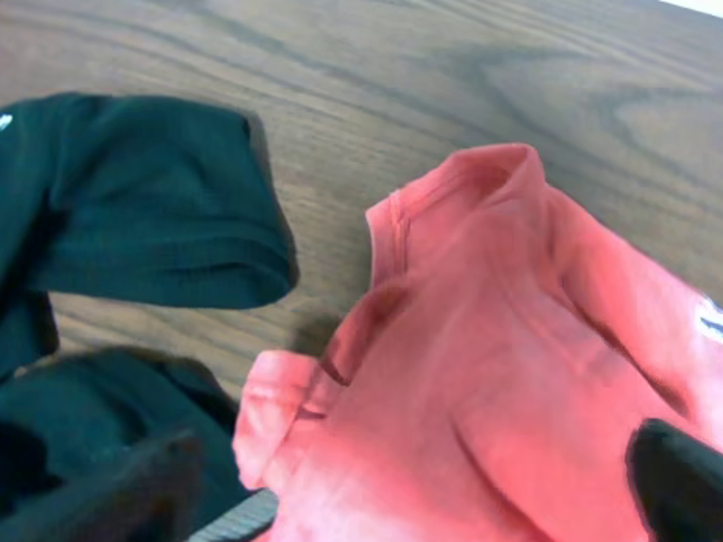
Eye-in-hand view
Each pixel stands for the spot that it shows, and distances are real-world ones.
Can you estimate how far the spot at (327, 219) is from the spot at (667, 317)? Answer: It comes to 0.178 m.
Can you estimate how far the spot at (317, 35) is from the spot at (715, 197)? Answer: It comes to 0.257 m.
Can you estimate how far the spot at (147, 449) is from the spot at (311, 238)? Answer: It comes to 0.194 m.
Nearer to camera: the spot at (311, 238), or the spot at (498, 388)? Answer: It looks like the spot at (498, 388) is nearer.
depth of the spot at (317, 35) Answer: Looks like 0.318 m.
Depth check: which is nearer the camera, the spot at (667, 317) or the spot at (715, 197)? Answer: The spot at (667, 317) is closer.
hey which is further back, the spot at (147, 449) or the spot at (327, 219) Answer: The spot at (327, 219) is more distant.
